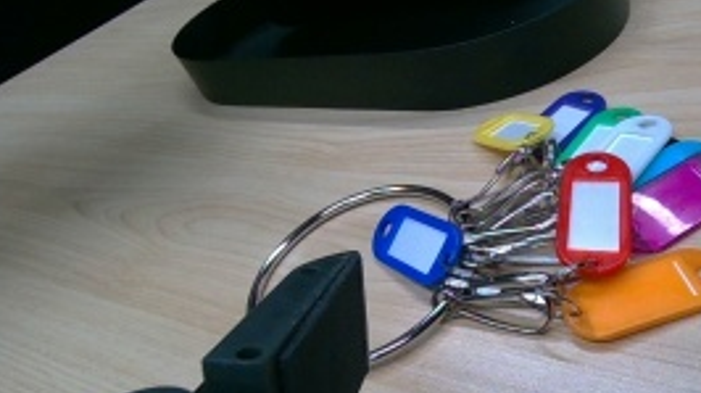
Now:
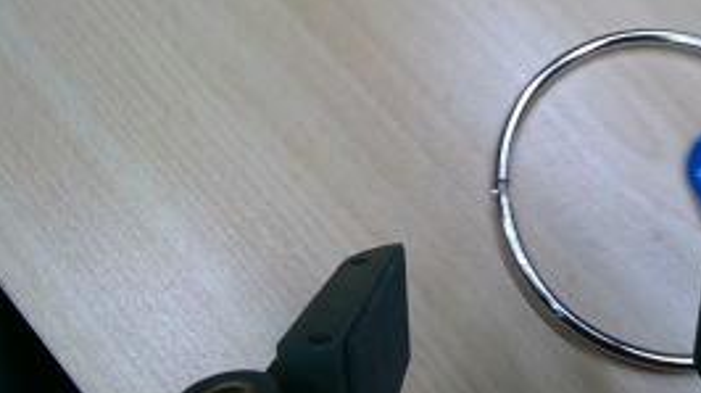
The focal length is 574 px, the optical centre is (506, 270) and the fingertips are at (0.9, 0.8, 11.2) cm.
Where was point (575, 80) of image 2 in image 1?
[301, 249]
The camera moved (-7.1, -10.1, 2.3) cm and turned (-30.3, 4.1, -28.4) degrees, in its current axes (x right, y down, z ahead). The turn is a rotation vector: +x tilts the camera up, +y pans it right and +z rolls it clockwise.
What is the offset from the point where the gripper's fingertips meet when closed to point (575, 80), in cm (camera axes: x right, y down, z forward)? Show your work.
Same point in image 1: (301, 249)
Lens distortion: small
Corrected for the turn = (301, 249) rotated by (30.3, -4.1, 28.4) degrees = (331, -234)
Parallax in y = -234 - 80 = -314 px
Pixels from centre = -234 - 270 = -504 px
Depth = (focal length · move down - pixels from centre · move ahead) / parallax = (574 · (-10.1) - (-504) · 2.3) / (-314) = (-5797.4 - (-1159.2)) / (-314) = -4638.2 / (-314) = 14.8 cm
Right of the camera = (x - centre x) · depth / focal length = (575 - 506) · 14.8 / 574 = 1.8 cm
Down from the camera = (y - centre y) · depth / focal length = (80 - 270) · 14.8 / 574 = -4.9 cm
From the fingertips = (right, down, depth) - fingertips = (1.8, -4.9, 14.8) - (0.9, 0.8, 11.2) = (0.9, -5.7, 3.6) cm
Between the fingers? no
